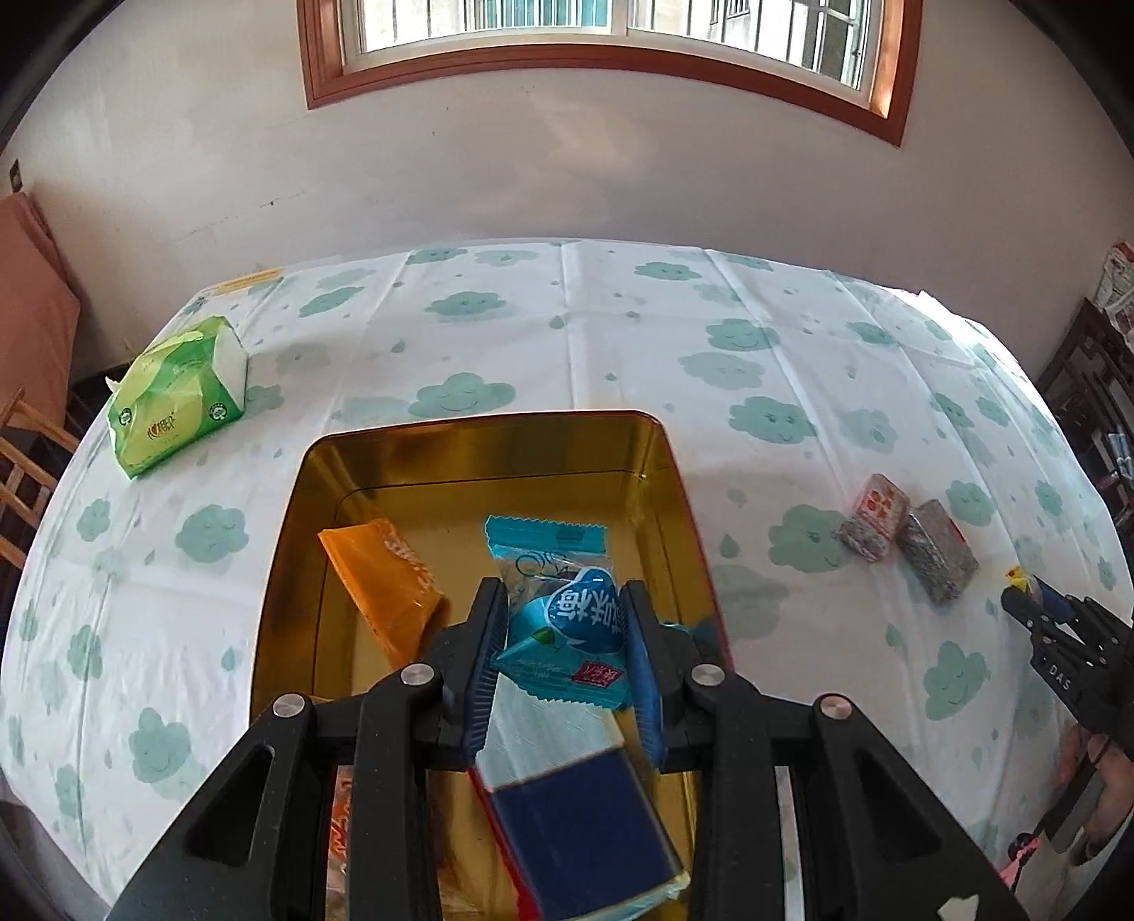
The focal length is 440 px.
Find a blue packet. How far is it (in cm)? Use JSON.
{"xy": [565, 650], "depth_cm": 9.9}
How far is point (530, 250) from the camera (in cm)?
41.9
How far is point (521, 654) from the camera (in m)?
0.098
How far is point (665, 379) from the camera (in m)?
0.293
